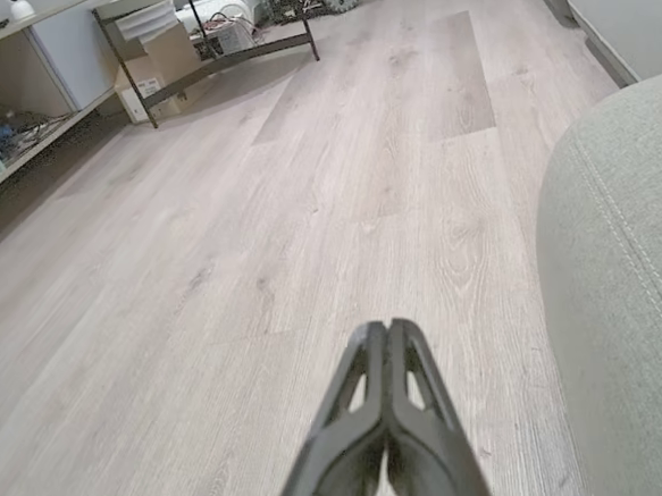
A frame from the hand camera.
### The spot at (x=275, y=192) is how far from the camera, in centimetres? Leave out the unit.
144.3

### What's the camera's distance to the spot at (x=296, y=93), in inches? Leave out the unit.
82.6

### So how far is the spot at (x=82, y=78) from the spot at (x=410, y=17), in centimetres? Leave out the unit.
135.9

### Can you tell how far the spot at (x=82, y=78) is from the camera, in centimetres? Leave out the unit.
223.0

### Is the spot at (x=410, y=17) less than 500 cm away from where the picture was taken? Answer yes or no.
yes

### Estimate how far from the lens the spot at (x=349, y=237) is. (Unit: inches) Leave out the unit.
44.7

